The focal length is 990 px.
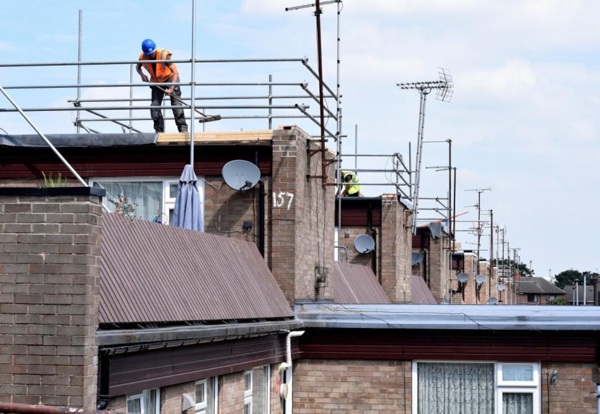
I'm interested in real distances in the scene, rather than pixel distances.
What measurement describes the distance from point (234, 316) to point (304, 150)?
551 cm

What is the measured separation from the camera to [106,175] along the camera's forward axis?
17.9 metres

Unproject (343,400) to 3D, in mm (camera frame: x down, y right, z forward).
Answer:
(3251, 726, 16562)

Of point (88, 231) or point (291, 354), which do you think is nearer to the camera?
point (88, 231)

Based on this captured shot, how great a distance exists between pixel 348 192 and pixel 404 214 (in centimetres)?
198

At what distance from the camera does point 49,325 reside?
8570 mm

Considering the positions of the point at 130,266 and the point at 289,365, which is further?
the point at 289,365

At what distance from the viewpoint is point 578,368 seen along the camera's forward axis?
15.9 metres

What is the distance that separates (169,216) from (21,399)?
29.2ft

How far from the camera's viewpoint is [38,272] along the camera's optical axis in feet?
28.4

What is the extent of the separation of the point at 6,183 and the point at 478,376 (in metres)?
8.95

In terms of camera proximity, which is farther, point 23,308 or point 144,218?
point 144,218

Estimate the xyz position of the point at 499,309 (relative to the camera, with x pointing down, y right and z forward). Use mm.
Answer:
(1762, 3416, 16922)

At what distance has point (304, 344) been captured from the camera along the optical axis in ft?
54.1

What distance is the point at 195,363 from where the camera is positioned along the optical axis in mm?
11383

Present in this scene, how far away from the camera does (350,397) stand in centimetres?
1653

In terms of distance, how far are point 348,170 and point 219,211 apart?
45.7ft

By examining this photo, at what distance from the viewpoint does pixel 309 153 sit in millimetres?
18094

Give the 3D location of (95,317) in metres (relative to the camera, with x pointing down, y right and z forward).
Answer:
(0.97, -1.80, 8.70)

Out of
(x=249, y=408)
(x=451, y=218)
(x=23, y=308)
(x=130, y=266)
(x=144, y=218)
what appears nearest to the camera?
(x=23, y=308)

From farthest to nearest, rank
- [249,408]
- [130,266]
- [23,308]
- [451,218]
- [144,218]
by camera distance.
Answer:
[451,218] → [144,218] → [249,408] → [130,266] → [23,308]

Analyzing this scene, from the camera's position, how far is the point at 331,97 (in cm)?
1852

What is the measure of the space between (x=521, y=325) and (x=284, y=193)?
4.58m
